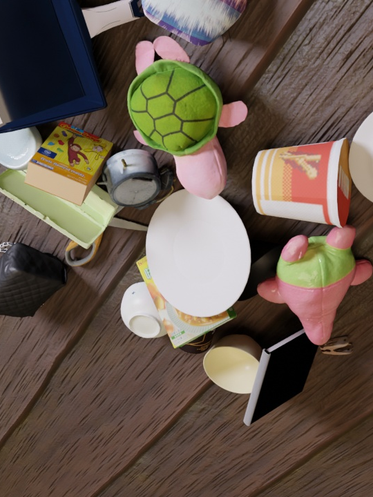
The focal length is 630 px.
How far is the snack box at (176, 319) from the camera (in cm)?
107.6
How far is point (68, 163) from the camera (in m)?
0.939
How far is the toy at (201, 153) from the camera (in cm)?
90.1
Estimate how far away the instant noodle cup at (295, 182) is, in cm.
91.0
